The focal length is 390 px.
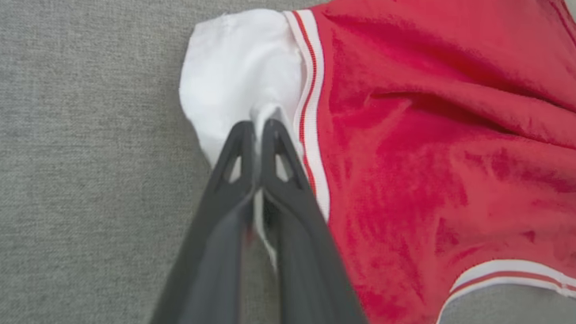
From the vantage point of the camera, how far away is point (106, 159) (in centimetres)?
15.6

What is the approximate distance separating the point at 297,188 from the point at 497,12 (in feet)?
1.028

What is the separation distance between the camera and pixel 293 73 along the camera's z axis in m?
0.187

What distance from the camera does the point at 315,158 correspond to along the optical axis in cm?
19.3

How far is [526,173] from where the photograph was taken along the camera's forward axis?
25.9 centimetres

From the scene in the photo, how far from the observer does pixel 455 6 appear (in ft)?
0.939

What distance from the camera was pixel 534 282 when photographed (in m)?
0.269

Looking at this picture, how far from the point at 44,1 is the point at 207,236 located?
147 mm

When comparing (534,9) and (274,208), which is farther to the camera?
(534,9)

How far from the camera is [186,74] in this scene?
6.20 inches

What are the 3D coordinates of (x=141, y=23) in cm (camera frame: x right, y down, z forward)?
(-6.9, -6.5, 16.9)

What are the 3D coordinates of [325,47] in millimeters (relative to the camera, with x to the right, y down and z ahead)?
(20, -61, 202)

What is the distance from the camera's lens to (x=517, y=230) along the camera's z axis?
25.8cm

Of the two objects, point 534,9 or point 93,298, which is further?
point 534,9

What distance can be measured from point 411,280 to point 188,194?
0.378 feet

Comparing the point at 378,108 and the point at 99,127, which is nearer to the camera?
the point at 99,127

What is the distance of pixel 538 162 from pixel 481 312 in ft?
0.320
